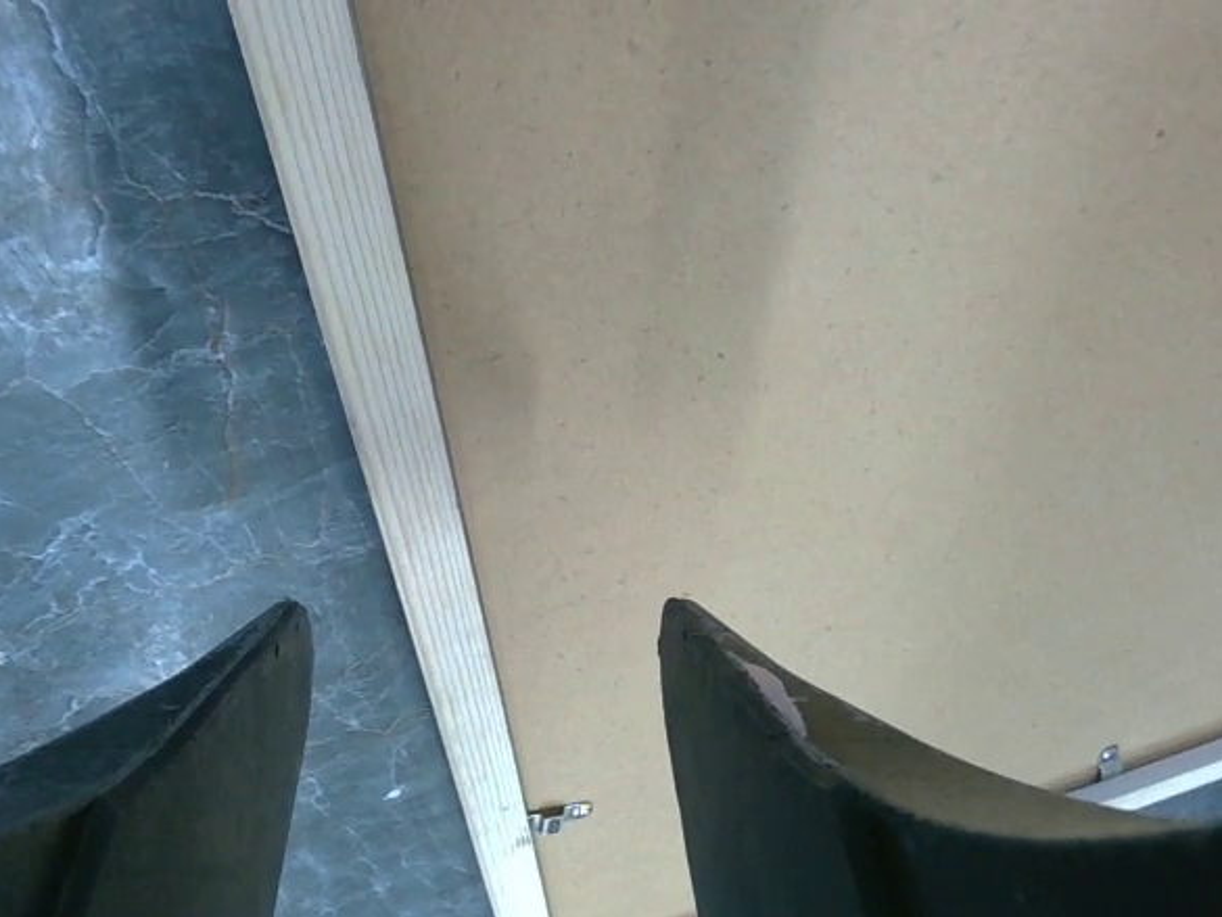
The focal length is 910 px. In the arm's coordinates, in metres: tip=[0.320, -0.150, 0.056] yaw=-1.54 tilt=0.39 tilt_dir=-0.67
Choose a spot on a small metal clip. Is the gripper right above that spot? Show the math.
Small metal clip: at (550, 815)
Spot straight below the gripper: (441, 515)
Offset right in the image: about 0.029 m
Offset up in the image: about -0.110 m
Image right, in the arm's axes = (cos(yaw), sin(yaw)) = (cos(-1.54), sin(-1.54)) = (0.031, -1.000)
Image up, in the arm's axes = (-sin(yaw), cos(yaw)) = (1.000, 0.031)
Move = offset right * image right + offset up * image up = 0.029 * (0.031, -1.000) + (-0.110) * (1.000, 0.031) = (-0.109, -0.032) m
Goal = tip + move = (0.320, -0.150) + (-0.109, -0.032) = (0.211, -0.182) m
Distance to move = sqrt((-0.109)^2 + (-0.032)^2) = 0.114 m
Lined up (within 0.02 m)? 0.114 >= 0.02, so no
